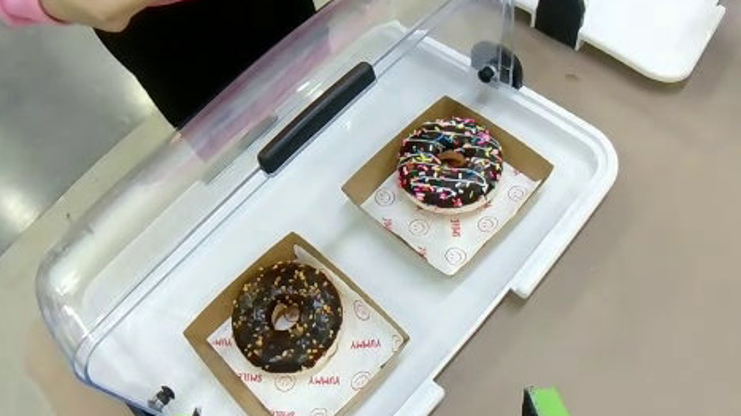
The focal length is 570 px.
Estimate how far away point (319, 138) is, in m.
0.560
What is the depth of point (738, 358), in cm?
41.1
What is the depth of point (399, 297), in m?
0.474
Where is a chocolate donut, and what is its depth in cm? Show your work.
Pixel: (294, 286)
Edges: (287, 262), (287, 372)
Size in the image = 372 - 262 = 110 px
Real size ≈ 9.2 cm
Distance from the camera = focal length * real size / size in the image = 570 * 9.2 / 110 = 47.7 cm
